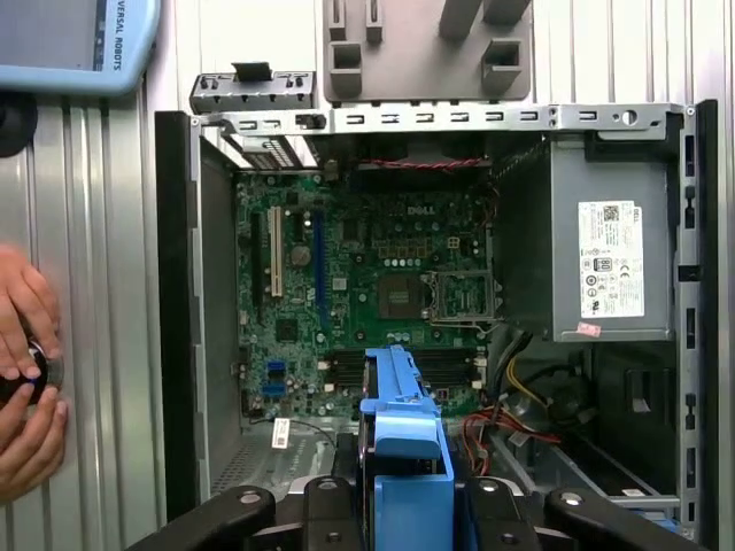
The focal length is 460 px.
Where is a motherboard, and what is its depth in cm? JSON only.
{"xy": [348, 270], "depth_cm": 44.4}
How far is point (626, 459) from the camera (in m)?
0.386
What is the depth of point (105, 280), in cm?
46.4
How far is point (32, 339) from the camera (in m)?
0.445
